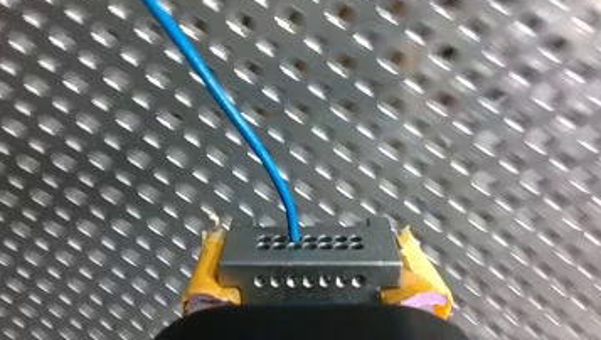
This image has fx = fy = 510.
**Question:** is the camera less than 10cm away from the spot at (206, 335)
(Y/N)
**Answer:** Y

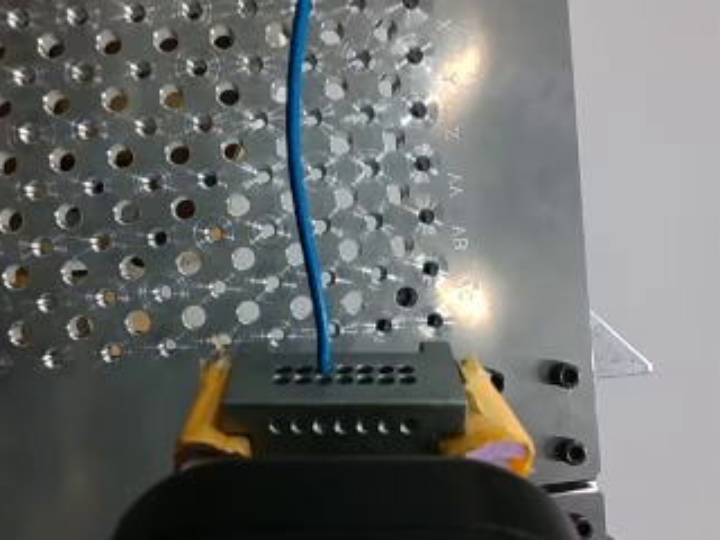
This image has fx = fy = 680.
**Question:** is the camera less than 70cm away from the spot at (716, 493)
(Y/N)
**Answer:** Y

